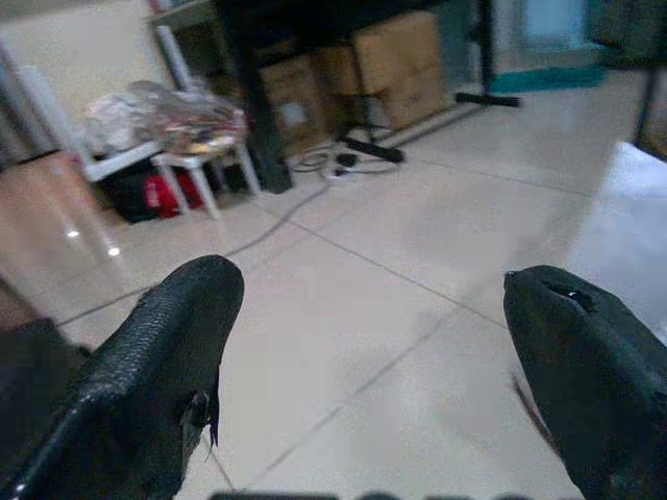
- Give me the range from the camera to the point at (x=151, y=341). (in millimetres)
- 65 mm
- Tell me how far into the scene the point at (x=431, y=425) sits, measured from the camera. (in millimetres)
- 705 mm
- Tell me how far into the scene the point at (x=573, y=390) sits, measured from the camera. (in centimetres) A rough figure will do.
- 7 cm
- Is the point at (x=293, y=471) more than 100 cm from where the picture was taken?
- No
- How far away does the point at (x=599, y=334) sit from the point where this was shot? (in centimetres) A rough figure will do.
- 7 cm
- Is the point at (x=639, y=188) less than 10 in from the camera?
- No
